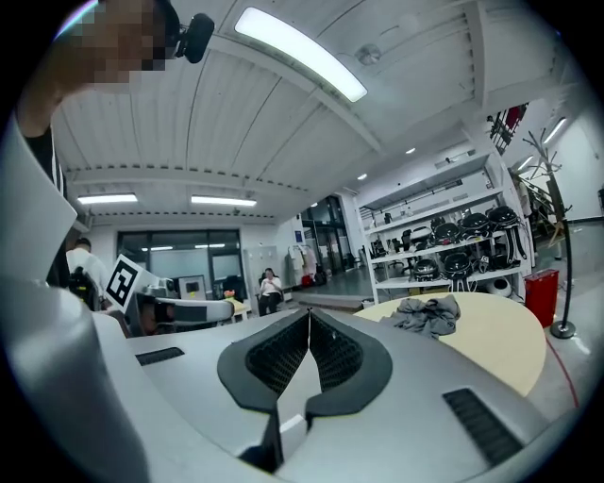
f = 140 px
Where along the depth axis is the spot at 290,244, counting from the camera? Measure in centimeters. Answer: Maybe 498.1 centimeters.
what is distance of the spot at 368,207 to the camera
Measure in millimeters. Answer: 2090 millimeters.
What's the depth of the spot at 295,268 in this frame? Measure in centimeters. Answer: 461.9 centimeters.
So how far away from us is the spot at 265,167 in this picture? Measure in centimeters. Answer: Roughly 225.4 centimeters.
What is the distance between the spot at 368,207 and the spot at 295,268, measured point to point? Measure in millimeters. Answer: Straight line: 3211 millimeters.
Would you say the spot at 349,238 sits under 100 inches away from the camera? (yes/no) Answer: No
